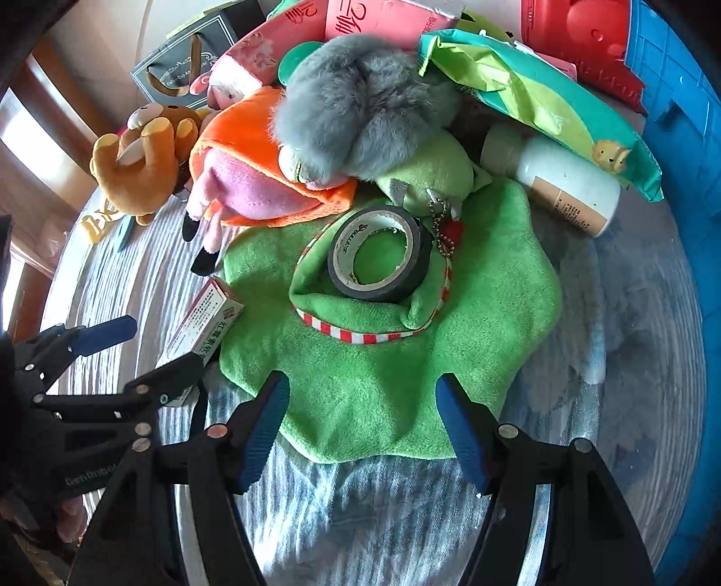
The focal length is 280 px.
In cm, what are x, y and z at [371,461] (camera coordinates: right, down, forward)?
(0.6, 8.6, 13.6)

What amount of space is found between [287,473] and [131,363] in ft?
0.62

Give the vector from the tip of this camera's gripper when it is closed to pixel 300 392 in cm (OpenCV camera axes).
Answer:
(-3.3, 1.0, 1.1)

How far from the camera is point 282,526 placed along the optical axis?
0.13 meters

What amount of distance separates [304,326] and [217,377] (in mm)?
78

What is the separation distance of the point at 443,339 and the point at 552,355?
73 millimetres

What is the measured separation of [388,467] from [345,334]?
78 mm

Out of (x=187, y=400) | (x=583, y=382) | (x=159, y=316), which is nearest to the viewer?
(x=583, y=382)

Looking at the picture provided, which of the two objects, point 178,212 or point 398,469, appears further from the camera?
point 178,212

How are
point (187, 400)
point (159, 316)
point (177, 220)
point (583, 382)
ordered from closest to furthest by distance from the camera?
point (583, 382)
point (187, 400)
point (159, 316)
point (177, 220)

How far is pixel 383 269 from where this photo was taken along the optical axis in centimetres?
15.1

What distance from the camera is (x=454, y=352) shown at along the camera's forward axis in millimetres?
126

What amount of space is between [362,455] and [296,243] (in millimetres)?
132

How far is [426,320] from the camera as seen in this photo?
135mm

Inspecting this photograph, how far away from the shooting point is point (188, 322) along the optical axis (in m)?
0.16

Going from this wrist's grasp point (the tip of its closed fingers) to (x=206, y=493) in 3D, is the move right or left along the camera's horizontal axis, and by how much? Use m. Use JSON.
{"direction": "left", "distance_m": 0.039}

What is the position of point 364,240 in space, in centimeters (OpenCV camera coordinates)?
(0.3, -3.7, 15.7)

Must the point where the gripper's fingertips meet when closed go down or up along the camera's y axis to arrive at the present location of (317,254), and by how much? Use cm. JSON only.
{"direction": "up", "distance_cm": 6.5}

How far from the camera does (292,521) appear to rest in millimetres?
126

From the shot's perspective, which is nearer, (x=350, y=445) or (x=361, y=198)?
(x=350, y=445)

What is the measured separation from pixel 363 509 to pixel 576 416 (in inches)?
5.38

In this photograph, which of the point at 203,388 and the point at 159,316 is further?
the point at 159,316

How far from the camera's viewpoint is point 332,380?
0.14 metres

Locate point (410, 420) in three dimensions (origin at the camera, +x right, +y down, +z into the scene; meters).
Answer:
(0.024, 0.055, 0.124)

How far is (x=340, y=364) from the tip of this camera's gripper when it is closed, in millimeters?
16

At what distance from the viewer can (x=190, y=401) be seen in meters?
0.16

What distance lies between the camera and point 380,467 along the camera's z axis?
0.439 feet
